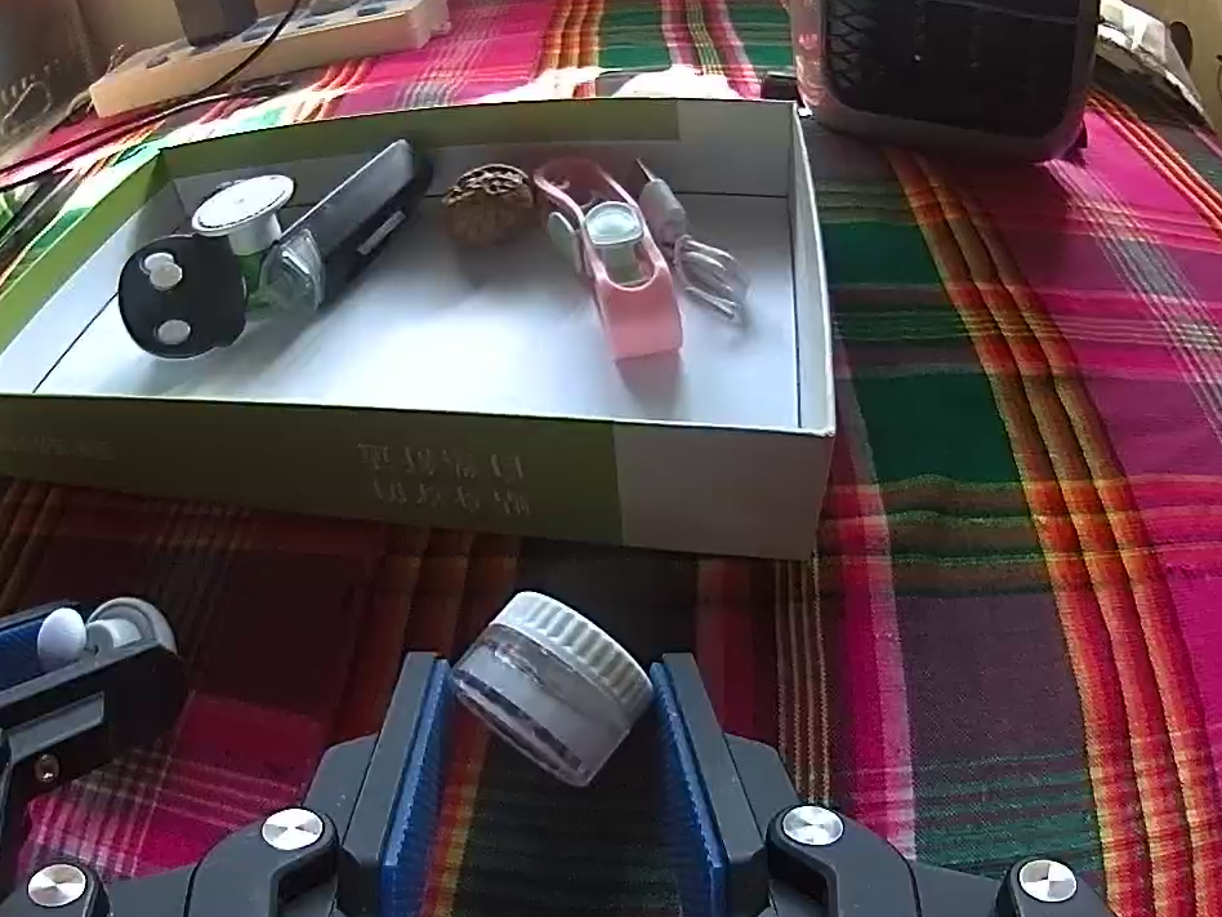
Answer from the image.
If the items were listed from top to bottom as they appear in the image, would the walnut come before the white ribbed lid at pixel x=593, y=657?
a) no b) yes
b)
Would a line sliding down from the top of the photo reach the walnut before the white ribbed lid?
a) no b) yes
b)
